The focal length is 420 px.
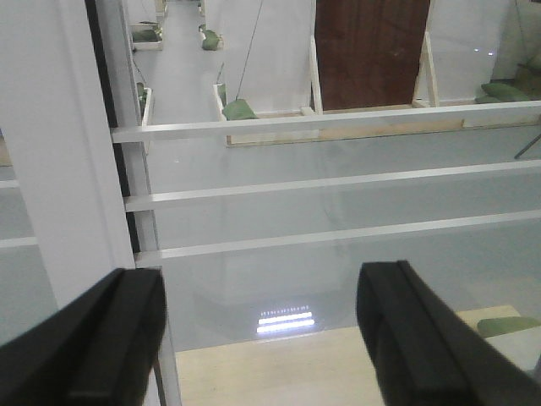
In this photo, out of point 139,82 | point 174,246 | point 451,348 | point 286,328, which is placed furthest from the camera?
point 286,328

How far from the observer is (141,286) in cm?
10.3

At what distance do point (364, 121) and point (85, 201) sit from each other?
0.835 feet

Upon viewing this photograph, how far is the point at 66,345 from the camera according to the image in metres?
0.079

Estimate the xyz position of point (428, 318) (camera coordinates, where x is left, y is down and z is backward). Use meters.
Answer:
(-0.035, 0.029, -0.090)

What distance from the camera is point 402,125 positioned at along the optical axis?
1.260 ft

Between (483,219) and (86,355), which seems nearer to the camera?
(86,355)

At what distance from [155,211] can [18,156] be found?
12.0 centimetres

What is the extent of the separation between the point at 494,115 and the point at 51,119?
1.261 ft

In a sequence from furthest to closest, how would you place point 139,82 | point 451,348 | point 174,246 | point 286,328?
point 286,328 > point 174,246 > point 139,82 > point 451,348

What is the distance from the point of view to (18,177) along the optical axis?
0.345 m

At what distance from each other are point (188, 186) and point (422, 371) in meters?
0.330

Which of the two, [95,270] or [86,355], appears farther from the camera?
[95,270]

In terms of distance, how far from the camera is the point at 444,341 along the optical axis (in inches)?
3.28

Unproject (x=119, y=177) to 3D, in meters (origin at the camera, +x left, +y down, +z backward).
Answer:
(0.126, -0.006, -0.367)

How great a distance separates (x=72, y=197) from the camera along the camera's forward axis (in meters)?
0.359

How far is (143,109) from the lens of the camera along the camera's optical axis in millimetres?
353

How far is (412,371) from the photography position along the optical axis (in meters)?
0.078

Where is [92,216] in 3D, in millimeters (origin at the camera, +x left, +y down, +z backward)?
(151, 29, -372)

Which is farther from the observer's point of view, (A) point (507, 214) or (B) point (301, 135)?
(A) point (507, 214)

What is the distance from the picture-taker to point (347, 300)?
497mm

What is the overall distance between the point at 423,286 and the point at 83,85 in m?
0.298

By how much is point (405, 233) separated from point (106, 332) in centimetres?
40.2
